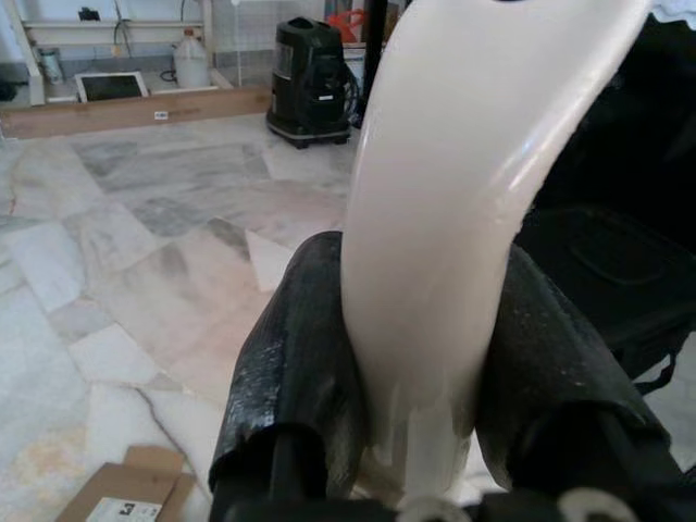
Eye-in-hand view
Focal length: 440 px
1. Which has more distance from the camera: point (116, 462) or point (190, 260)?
Point (190, 260).
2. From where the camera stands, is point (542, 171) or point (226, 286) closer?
Point (542, 171).
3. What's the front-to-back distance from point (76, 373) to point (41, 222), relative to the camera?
314 millimeters.
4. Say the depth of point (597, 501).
71 millimeters.
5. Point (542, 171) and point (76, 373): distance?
990 millimeters.
